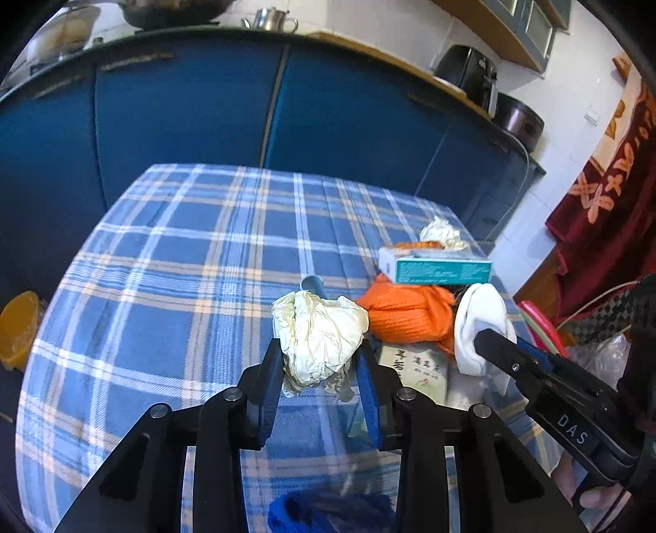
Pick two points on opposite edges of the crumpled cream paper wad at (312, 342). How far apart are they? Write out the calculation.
Physical size ≈ 3.5 cm
Edges: (281, 344), (362, 339)
Size in the image = √((362 − 281)² + (344 − 339)²) = 81 px
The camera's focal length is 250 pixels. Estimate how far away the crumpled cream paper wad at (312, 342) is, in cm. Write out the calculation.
Depth = focal length × physical size / size in the image = 250 × 3.5 / 81 = 10.8 cm
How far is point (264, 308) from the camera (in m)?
0.192
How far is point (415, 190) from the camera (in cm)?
70.7
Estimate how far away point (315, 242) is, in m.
0.265
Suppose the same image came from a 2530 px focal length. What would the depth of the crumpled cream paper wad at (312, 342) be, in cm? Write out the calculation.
Depth = focal length × physical size / size in the image = 2530 × 3.5 / 81 = 109.3 cm
